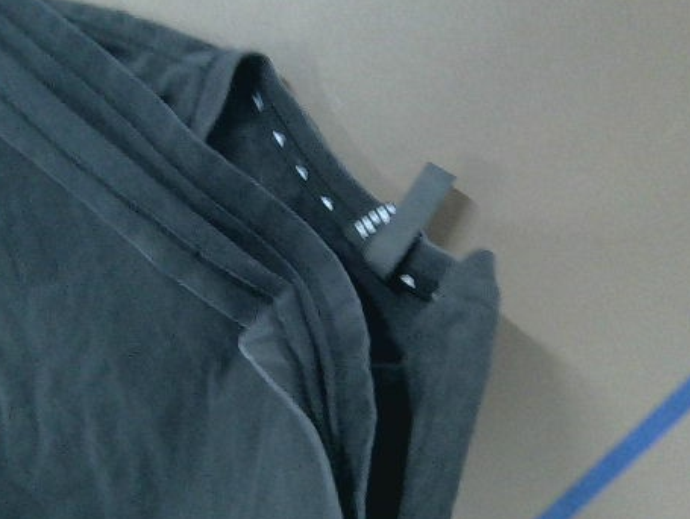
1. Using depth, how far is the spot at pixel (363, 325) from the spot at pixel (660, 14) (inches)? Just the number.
7.1
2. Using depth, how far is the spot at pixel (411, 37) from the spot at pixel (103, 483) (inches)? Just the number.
11.1
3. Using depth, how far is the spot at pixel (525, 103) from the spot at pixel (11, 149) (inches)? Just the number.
10.8
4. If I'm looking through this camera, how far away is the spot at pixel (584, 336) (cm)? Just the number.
31.4
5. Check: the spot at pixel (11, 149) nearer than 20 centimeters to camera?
no
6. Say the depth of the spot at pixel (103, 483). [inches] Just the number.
14.7
